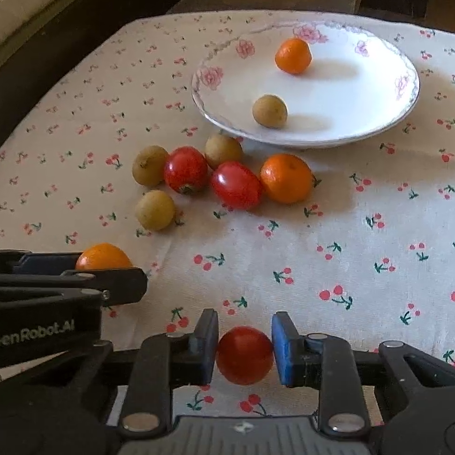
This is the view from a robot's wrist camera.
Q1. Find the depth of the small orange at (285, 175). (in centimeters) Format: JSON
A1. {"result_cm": 21.1}

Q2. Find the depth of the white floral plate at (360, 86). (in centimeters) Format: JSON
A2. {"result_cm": 26.8}

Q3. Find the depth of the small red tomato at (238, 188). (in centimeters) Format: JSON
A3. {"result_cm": 21.4}

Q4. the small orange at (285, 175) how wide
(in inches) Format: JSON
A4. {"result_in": 1.3}

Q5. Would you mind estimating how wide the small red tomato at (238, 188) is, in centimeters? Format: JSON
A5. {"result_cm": 3.5}

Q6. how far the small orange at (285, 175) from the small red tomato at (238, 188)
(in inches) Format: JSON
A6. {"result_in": 1.2}

